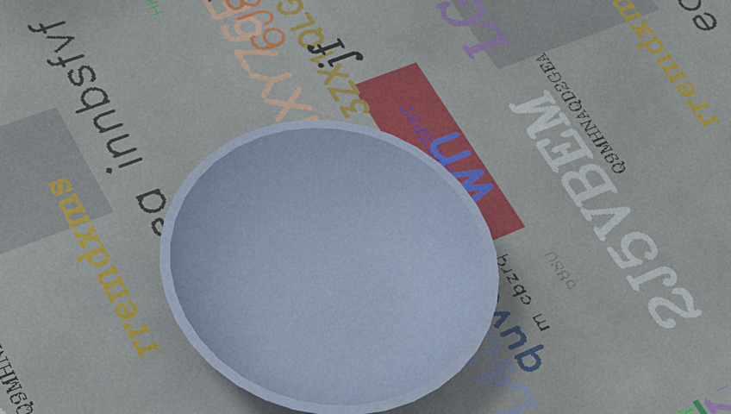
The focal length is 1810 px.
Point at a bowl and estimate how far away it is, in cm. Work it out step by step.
Position in the image: (328, 267)
Opposite edges: (159, 266), (497, 266)
Apparent size = 497 - 159 = 338 px
Physical size ≈ 9.8 cm
Distance from the camera = focal length · physical size / apparent size = 1810 · 9.8 / 338 = 52.5 cm
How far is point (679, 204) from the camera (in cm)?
58.3
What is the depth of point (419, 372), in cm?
51.9
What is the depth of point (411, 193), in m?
0.550
